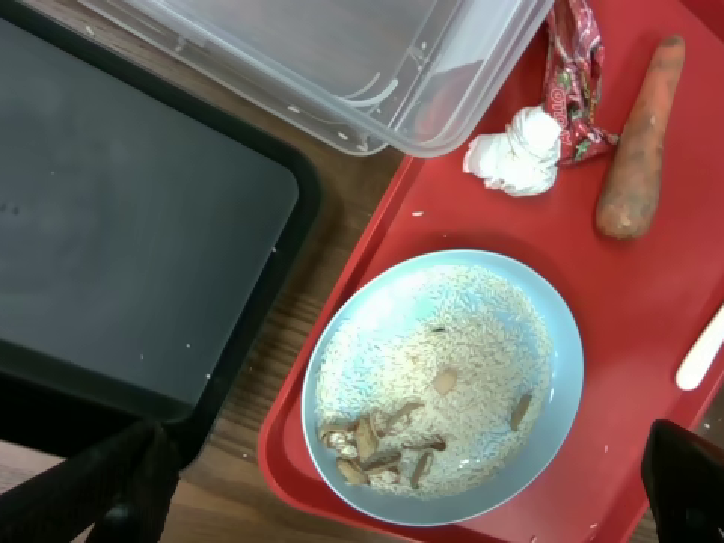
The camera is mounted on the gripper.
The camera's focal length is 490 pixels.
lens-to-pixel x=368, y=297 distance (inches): 11
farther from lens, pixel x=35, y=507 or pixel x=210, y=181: pixel x=210, y=181
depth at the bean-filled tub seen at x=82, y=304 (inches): Not visible
